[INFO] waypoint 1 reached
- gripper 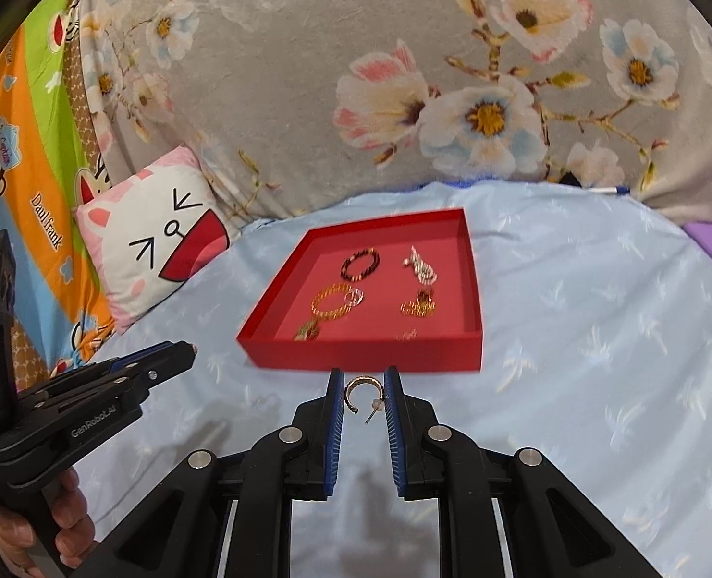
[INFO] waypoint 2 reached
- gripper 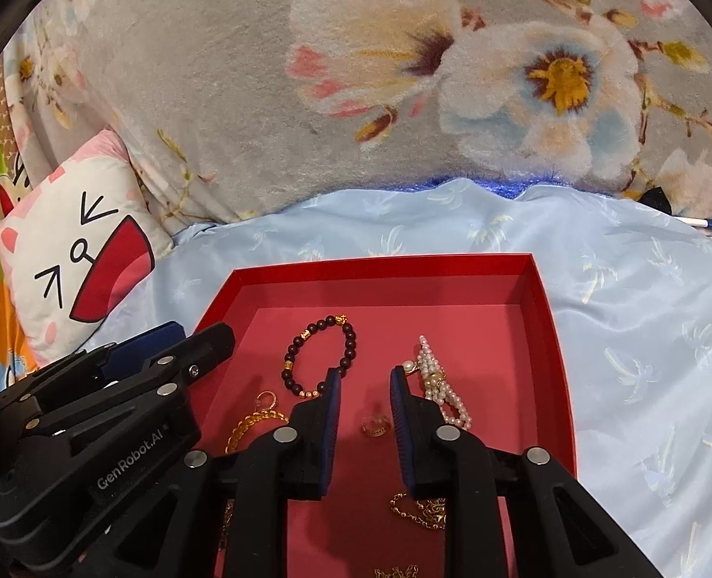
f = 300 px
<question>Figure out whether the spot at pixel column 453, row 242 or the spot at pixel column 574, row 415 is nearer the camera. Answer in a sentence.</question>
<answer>Of the two, the spot at pixel column 574, row 415 and the spot at pixel column 453, row 242, the one nearest the camera is the spot at pixel column 574, row 415.</answer>
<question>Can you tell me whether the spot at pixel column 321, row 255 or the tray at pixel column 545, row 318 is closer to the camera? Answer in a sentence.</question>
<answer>The spot at pixel column 321, row 255 and the tray at pixel column 545, row 318 differ in depth, and the closer of them is the tray at pixel column 545, row 318.</answer>
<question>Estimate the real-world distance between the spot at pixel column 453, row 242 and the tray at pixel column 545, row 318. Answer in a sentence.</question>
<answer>Taking depth into account, the spot at pixel column 453, row 242 and the tray at pixel column 545, row 318 are 10.9 cm apart.</answer>
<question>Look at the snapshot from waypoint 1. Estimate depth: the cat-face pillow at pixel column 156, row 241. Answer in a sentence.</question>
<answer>Along the camera's viewing axis, the cat-face pillow at pixel column 156, row 241 is 52.3 cm out.</answer>
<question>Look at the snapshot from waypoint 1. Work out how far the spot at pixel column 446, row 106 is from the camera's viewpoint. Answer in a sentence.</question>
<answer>Seen from the camera, the spot at pixel column 446, row 106 lies at a depth of 40.5 cm.</answer>
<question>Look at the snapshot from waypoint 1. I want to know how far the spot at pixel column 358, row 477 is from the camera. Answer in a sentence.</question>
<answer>Along the camera's viewing axis, the spot at pixel column 358, row 477 is 19.3 cm out.</answer>
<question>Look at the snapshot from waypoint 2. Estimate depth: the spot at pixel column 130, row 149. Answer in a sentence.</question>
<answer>The distance from the camera to the spot at pixel column 130, row 149 is 37.4 cm.</answer>
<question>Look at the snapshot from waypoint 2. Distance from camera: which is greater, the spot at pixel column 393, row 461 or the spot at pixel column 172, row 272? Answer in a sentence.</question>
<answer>Between the spot at pixel column 393, row 461 and the spot at pixel column 172, row 272, the more distant from the lens is the spot at pixel column 172, row 272.</answer>
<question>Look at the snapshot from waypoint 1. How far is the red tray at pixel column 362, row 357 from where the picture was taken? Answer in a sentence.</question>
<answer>The scene depth at the red tray at pixel column 362, row 357 is 25.9 cm.</answer>
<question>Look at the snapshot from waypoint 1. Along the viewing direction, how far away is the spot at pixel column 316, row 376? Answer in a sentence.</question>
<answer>The scene depth at the spot at pixel column 316, row 376 is 28.9 cm.</answer>
